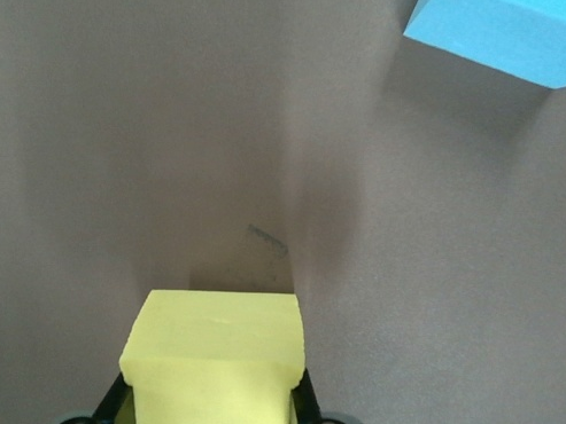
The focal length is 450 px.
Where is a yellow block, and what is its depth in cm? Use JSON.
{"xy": [211, 360], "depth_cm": 13.6}
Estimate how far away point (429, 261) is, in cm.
18.3
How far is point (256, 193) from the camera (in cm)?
18.8
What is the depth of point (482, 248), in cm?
17.9
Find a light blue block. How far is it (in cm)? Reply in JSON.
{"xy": [522, 16], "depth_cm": 11.6}
